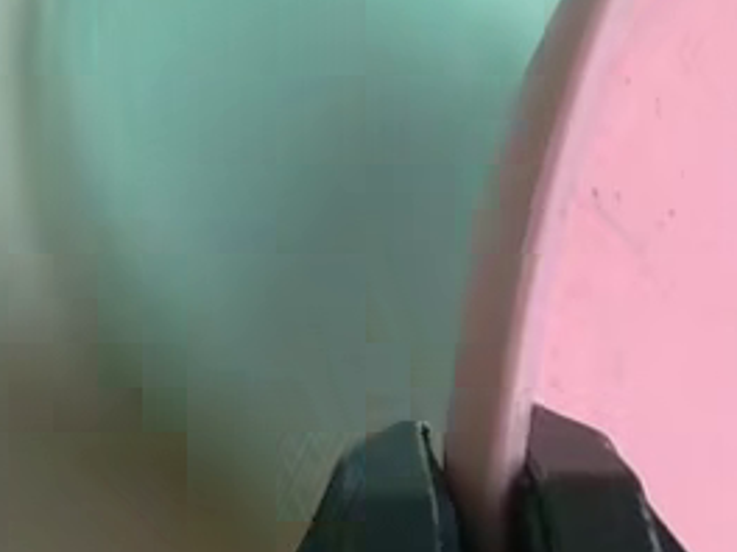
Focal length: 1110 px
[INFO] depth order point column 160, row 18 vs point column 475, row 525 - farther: Point column 160, row 18
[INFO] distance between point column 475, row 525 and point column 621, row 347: 5 cm
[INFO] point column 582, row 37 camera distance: 9 cm
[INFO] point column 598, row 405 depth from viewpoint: 12 cm
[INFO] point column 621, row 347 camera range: 12 cm
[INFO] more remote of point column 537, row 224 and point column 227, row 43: Point column 227, row 43
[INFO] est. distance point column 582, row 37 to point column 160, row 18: 16 cm
